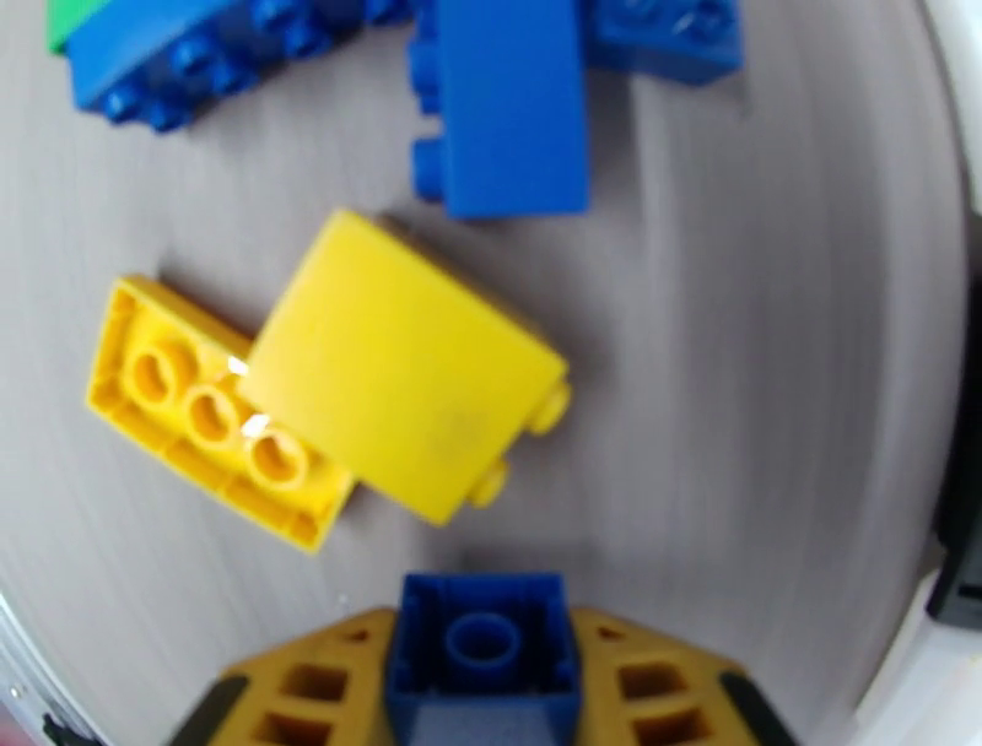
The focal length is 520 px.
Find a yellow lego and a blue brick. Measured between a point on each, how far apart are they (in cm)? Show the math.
Yellow lego: pixel (379, 358), depth: about 7.0 cm
Blue brick: pixel (147, 60), depth: about 5.4 cm
Difference in the image plane: about 6.2 cm
Depth difference = 7.0 - 5.4 = 1.6 cm
Distance = sqrt(difference in the image plane^2 + depth difference^2) = sqrt(6.2^2 + 1.6^2) = 6.4 cm
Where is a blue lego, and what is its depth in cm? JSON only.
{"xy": [483, 669], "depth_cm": 7.6}
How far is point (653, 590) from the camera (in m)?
0.123
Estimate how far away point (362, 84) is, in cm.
8.5
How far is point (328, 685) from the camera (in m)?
0.070
